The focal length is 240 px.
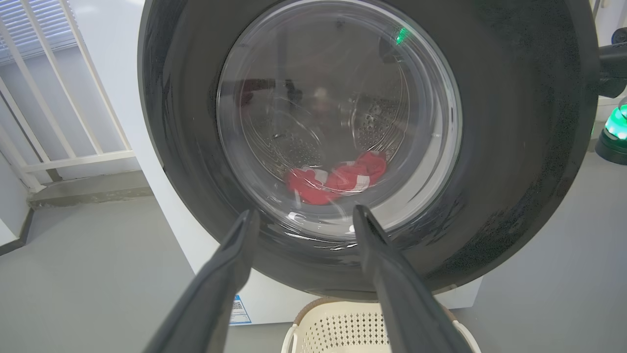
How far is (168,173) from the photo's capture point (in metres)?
0.309

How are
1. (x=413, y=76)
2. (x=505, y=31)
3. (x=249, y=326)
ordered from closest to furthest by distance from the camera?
(x=505, y=31) → (x=413, y=76) → (x=249, y=326)

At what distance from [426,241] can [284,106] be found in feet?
0.951

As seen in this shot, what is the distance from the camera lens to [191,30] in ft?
0.828

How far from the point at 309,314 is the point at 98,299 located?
2.125 feet

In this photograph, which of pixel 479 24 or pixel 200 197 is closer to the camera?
pixel 479 24

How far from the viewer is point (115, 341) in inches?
20.97

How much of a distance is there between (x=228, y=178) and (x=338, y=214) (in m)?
0.185

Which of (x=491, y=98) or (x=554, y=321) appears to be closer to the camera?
(x=491, y=98)

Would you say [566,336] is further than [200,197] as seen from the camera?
Yes

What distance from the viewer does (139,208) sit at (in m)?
1.050

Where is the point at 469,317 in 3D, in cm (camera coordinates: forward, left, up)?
(49.2, -33.0, -30.9)

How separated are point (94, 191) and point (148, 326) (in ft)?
2.998

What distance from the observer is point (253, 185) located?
376 mm

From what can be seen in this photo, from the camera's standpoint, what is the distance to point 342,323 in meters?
0.449

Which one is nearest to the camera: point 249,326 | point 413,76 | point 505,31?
point 505,31

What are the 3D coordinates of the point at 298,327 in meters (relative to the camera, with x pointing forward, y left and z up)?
(0.404, 0.025, -0.266)

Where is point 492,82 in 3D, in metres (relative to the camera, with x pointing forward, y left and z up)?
(0.259, -0.199, 0.099)

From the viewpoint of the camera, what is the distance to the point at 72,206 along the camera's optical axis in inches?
45.89

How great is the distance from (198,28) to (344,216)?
325 mm

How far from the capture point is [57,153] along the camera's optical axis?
112.1 cm

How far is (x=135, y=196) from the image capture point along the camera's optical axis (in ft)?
3.673

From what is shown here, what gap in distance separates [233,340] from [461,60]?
0.653m
